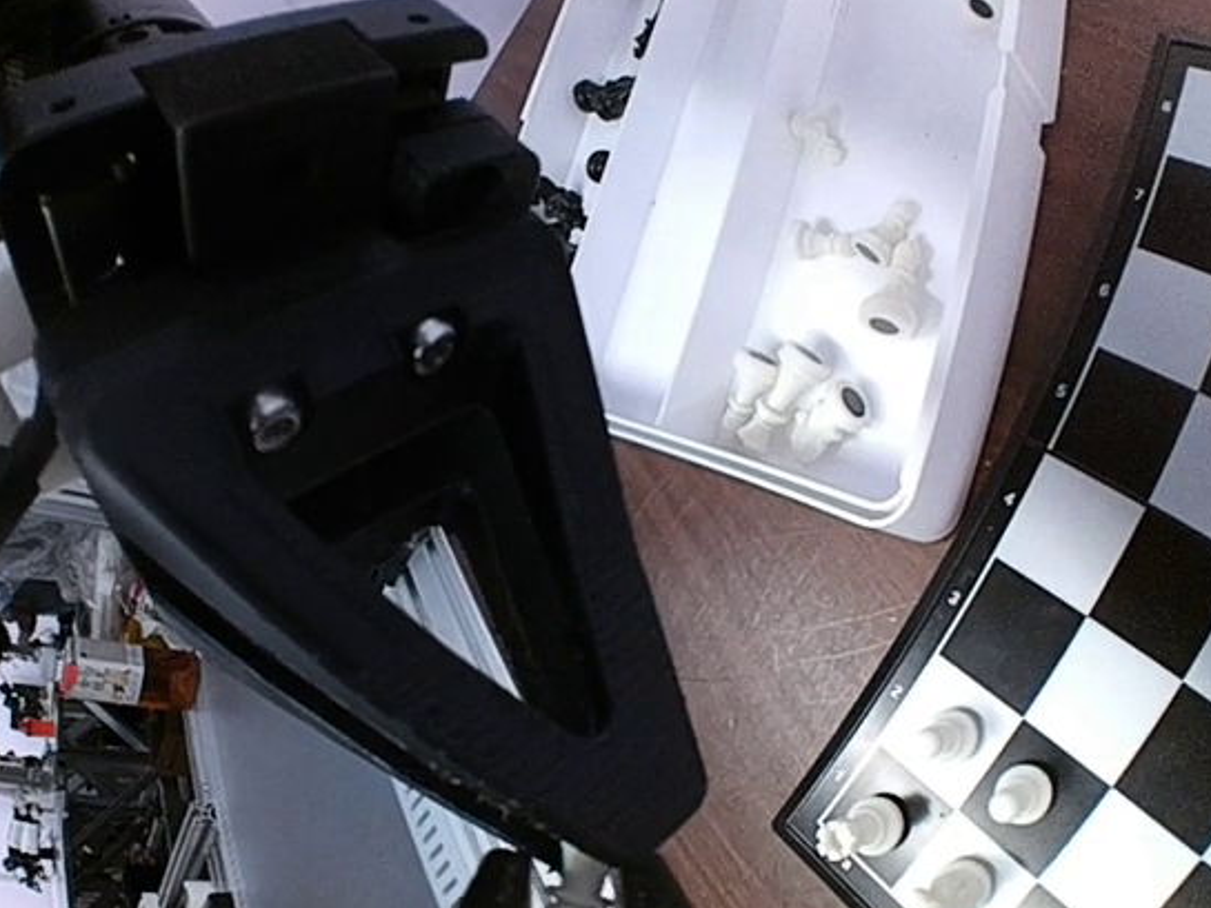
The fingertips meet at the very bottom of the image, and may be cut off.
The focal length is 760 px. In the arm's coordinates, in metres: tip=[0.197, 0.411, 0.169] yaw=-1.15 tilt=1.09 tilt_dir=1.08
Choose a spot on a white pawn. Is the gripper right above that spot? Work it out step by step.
White pawn: pixel (1021, 800)
Where the gripper would land: (955, 792)
Offset right in the image ≈ 0.022 m
Offset up in the image ≈ -0.003 m
Image right, in the arm's axes = (cos(yaw), sin(yaw)) = (cos(-1.15), sin(-1.15)) = (0.408, -0.913)
Image up, in the arm's axes = (-sin(yaw), cos(yaw)) = (0.913, 0.408)
Move = offset right · image right + offset up · image up = 0.022 · (0.408, -0.913) + (-0.003) · (0.913, 0.408) = (0.006, -0.021) m
Target = tip + move = (0.197, 0.411) + (0.006, -0.021) = (0.203, 0.390) m
Distance to move = √(0.006² + (-0.021)²) = 0.022 m
Lined up (within 0.02 m)? 0.022 ≥ 0.02, so no
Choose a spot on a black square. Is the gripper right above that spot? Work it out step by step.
Black square: pixel (1016, 631)
Where the gripper would land: (955, 792)
Offset right in the image ≈ 0.022 m
Offset up in the image ≈ 0.042 m
Image right, in the arm's axes = (cos(yaw), sin(yaw)) = (cos(-1.15), sin(-1.15)) = (0.408, -0.913)
Image up, in the arm's axes = (-sin(yaw), cos(yaw)) = (0.913, 0.408)
Move = offset right · image right + offset up · image up = 0.022 · (0.408, -0.913) + 0.042 · (0.913, 0.408) = (0.047, -0.003) m
Target = tip + move = (0.197, 0.411) + (0.047, -0.003) = (0.244, 0.408) m
Distance to move = √(0.047² + (-0.003)²) = 0.047 m
Lined up (within 0.02 m)? 0.047 ≥ 0.02, so no
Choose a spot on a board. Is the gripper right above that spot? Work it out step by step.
Board: pixel (1089, 620)
Where the gripper would land: (955, 792)
Offset right in the image ≈ 0.043 m
Offset up in the image ≈ 0.041 m
Image right, in the arm's axes = (cos(yaw), sin(yaw)) = (cos(-1.15), sin(-1.15)) = (0.408, -0.913)
Image up, in the arm's axes = (-sin(yaw), cos(yaw)) = (0.913, 0.408)
Move = offset right · image right + offset up · image up = 0.043 · (0.408, -0.913) + 0.041 · (0.913, 0.408) = (0.055, -0.023) m
Target = tip + move = (0.197, 0.411) + (0.055, -0.023) = (0.252, 0.388) m
Distance to move = √(0.055² + (-0.023)²) = 0.060 m
Lined up (within 0.02 m)? 0.060 ≥ 0.02, so no
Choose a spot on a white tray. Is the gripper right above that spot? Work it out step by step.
White tray: pixel (872, 34)
Where the gripper would land: (955, 792)
Offset right in the image ≈ 0.032 m, after correcting for the viewing angle (in raw pixels, the point is left of the landing spot)
Offset up in the image ≈ 0.276 m
Image right, in the arm's axes = (cos(yaw), sin(yaw)) = (cos(-1.15), sin(-1.15)) = (0.408, -0.913)
Image up, in the arm's axes = (-sin(yaw), cos(yaw)) = (0.913, 0.408)
Move = offset right · image right + offset up · image up = 0.032 · (0.408, -0.913) + 0.276 · (0.913, 0.408) = (0.265, 0.083) m
Target = tip + move = (0.197, 0.411) + (0.265, 0.083) = (0.462, 0.494) m
Distance to move = √(0.265² + 0.083²) = 0.278 m
Lined up (within 0.02 m)? 0.278 ≥ 0.02, so no
